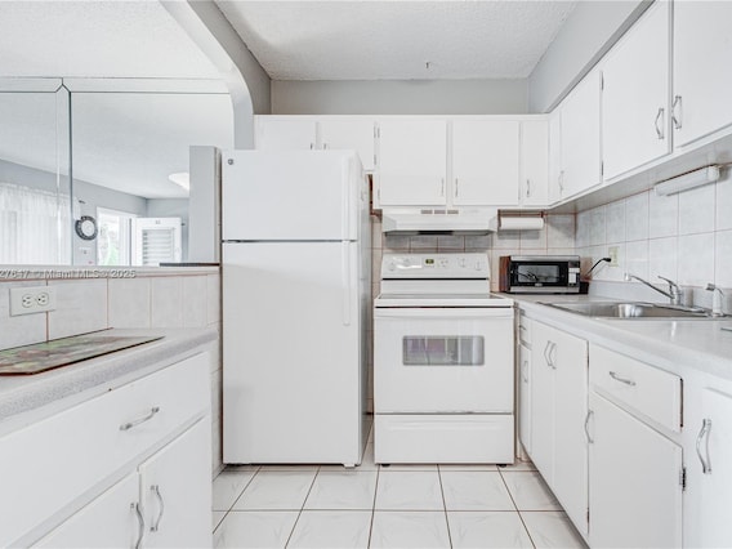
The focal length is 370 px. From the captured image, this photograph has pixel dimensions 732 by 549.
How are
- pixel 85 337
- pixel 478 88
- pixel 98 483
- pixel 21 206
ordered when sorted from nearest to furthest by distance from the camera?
pixel 98 483
pixel 85 337
pixel 478 88
pixel 21 206

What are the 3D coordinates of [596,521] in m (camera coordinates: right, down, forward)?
(0.77, 0.83, 1.22)

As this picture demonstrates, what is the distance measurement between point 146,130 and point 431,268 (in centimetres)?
350

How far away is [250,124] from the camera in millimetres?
2505

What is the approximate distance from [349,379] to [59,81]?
340cm

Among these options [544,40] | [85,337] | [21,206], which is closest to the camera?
[85,337]

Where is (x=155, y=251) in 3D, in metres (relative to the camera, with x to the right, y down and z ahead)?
(-3.79, -0.41, 6.93)

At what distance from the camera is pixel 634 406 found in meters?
1.02

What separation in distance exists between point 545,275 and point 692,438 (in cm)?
181

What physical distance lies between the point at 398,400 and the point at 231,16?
235 centimetres

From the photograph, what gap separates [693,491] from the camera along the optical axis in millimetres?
803

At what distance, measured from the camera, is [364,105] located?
2777mm

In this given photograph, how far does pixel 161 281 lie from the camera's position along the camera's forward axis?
1.55 meters

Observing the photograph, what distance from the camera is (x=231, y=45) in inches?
87.8

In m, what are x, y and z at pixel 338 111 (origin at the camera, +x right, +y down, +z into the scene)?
(-0.20, -1.21, 2.79)

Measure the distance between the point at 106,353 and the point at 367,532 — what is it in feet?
4.26

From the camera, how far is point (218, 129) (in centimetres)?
405

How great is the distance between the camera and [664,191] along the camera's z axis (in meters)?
1.65

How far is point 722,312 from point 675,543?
0.92 m

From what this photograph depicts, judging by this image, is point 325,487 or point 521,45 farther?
point 521,45

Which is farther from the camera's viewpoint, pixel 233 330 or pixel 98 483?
pixel 233 330

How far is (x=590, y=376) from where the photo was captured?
128cm

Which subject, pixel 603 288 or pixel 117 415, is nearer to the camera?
pixel 117 415
